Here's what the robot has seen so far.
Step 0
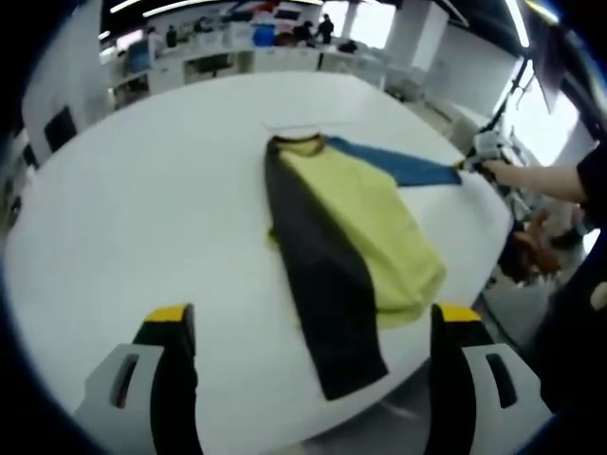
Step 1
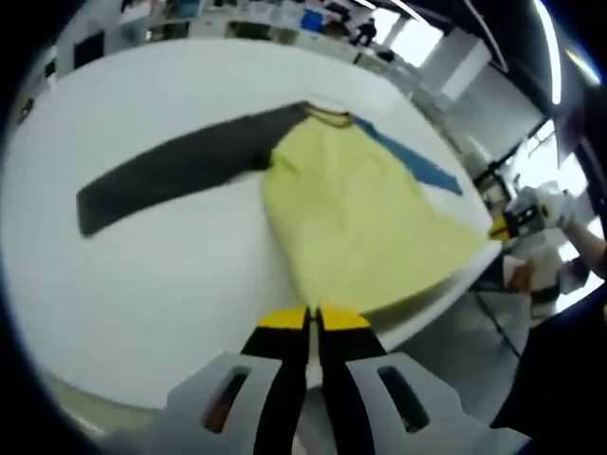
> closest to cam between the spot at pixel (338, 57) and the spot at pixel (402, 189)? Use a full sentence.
Comparing the spot at pixel (338, 57) and the spot at pixel (402, 189), the smaller distance from the camera belongs to the spot at pixel (402, 189).
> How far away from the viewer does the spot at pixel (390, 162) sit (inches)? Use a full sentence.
As far as I can tell, the spot at pixel (390, 162) is 15.9 in from the camera.
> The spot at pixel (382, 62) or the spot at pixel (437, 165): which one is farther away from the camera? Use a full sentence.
For the spot at pixel (382, 62) versus the spot at pixel (437, 165), the deeper object is the spot at pixel (382, 62).
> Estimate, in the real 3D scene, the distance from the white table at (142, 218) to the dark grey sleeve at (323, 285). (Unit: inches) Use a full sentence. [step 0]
The vector from the white table at (142, 218) to the dark grey sleeve at (323, 285) has a length of 12.9 in.
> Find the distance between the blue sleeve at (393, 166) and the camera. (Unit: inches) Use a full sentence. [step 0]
In camera coordinates, the blue sleeve at (393, 166) has a depth of 17.8 in.
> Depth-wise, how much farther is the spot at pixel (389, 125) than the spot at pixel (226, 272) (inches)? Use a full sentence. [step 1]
Along the optical axis, the spot at pixel (389, 125) is offset behind the spot at pixel (226, 272) by 13.9 in.
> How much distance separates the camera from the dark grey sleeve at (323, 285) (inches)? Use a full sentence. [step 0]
The distance from the camera to the dark grey sleeve at (323, 285) comes out to 9.5 in.
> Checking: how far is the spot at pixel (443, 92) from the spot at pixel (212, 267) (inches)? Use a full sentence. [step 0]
The spot at pixel (443, 92) and the spot at pixel (212, 267) sit about 211.8 in from each other.
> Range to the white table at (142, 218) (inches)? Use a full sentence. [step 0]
The white table at (142, 218) is at a depth of 10.5 in.
